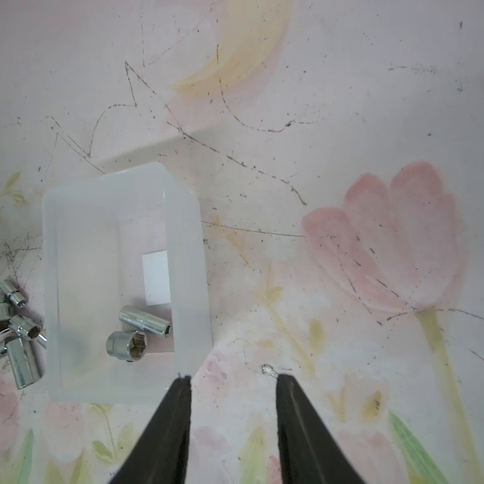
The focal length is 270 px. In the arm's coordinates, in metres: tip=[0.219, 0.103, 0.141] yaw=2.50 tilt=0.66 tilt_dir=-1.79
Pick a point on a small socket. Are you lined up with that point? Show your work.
Small socket: at (125, 345)
Spot straight below the gripper: (280, 326)
Error right in the image: about -0.128 m
Error up in the image: about -0.019 m
Image right, in the arm's axes = (cos(yaw), sin(yaw)) = (cos(2.50), sin(2.50)) = (-0.801, 0.598)
Image up, in the arm's axes = (-sin(yaw), cos(yaw)) = (-0.598, -0.801)
Move = error right * image right + error up * image up = -0.128 * (-0.801, 0.598) + (-0.019) * (-0.598, -0.801) = (0.114, -0.061) m
Target = tip + move = (0.219, 0.103) + (0.114, -0.061) = (0.333, 0.042) m
Length of the move = sqrt(0.114^2 + (-0.061)^2) = 0.129 m
Lined up (within 0.02 m)? 0.129 >= 0.02, so no
